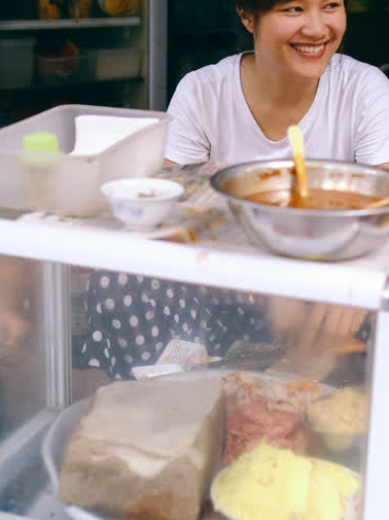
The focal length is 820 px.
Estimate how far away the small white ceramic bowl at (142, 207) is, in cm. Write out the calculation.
Edge pixels: (101, 191), (184, 191)
Real size ≈ 9.9 cm
Size in pixels = 184 - 101 = 83 px
Depth = focal length × real size / size in pixels = 820 × 9.9 / 83 = 97.8 cm
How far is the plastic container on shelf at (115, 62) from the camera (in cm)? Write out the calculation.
Edge pixels: (87, 65), (143, 62)
Real size ≈ 26.7 cm
Size in pixels = √((143 - 87)² + (65 - 62)²) = 56 px
Depth = focal length × real size / size in pixels = 820 × 26.7 / 56 = 391.0 cm
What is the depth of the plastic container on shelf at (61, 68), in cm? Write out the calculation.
Edge pixels: (36, 71), (81, 69)
Real size ≈ 20.8 cm
Size in pixels = √((81 - 36)² + (71 - 69)²) = 45 px
Depth = focal length × real size / size in pixels = 820 × 20.8 / 45 = 379.0 cm
